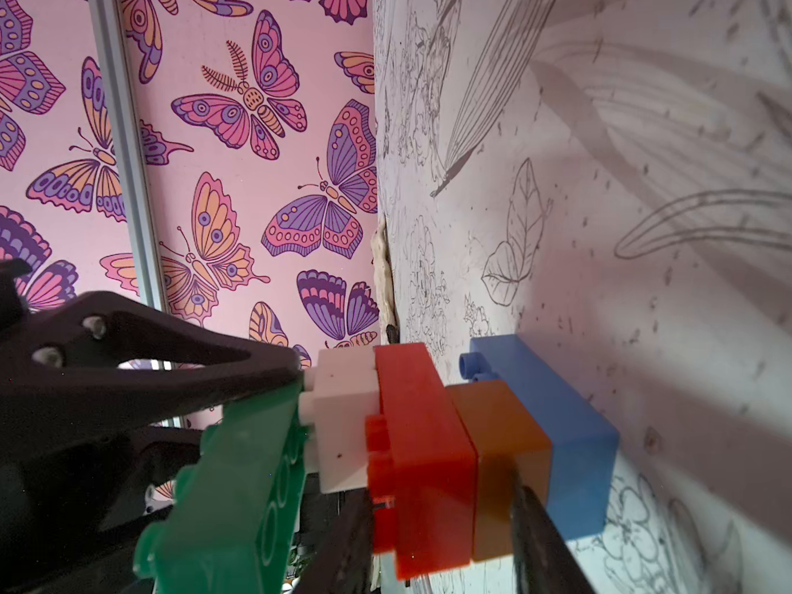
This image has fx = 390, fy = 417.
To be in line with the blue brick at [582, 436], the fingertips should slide 4 cm right.
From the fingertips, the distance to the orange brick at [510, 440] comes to 2 cm.
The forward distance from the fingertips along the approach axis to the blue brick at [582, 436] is 1 cm.
